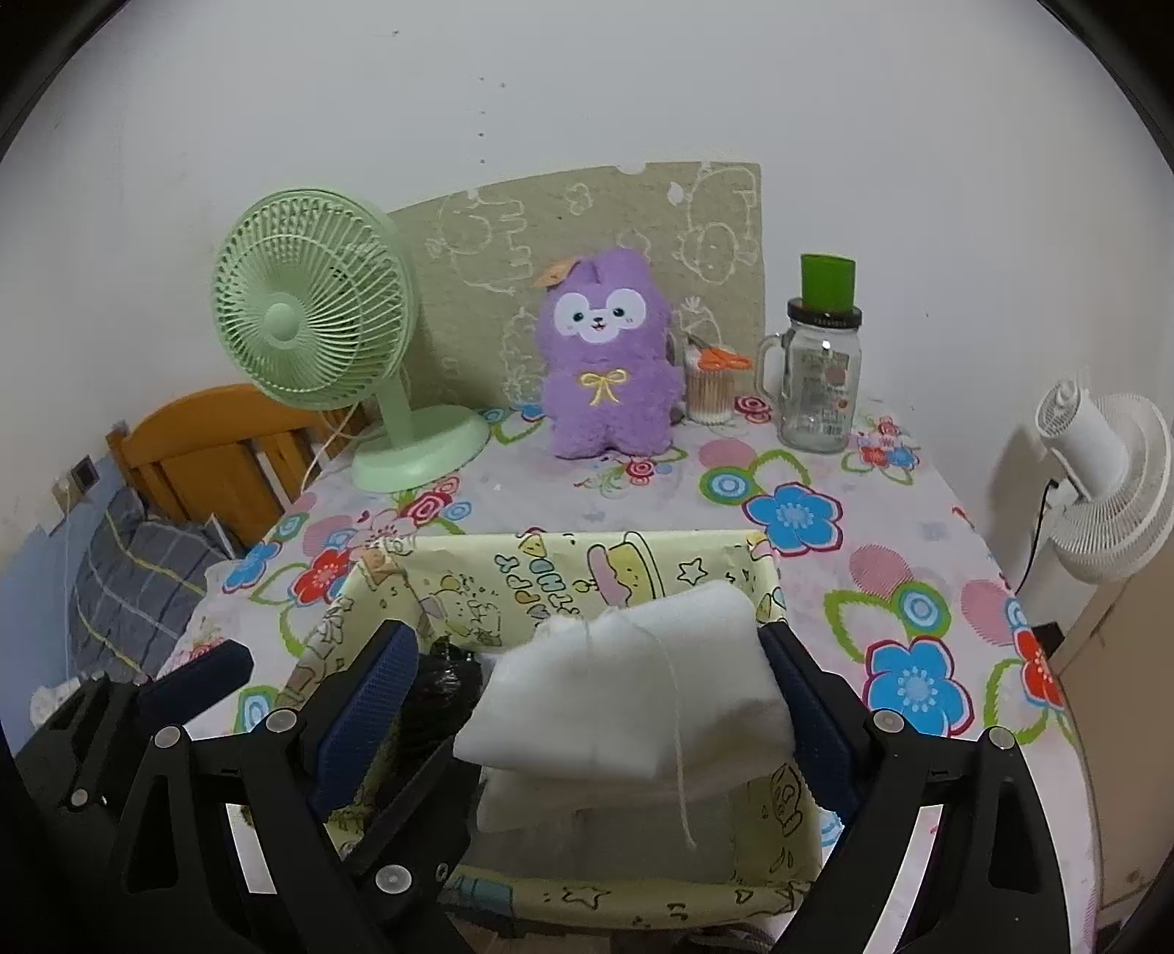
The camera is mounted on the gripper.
Input: Sliding the green desk fan at 323,323 straight sideways out of the frame, which way is the longer trip, left or right?
Output: Right.
Input: Right or left: which direction should I push the green desk fan at 323,323 to close its gap with the photo's centre line?
Output: Right.
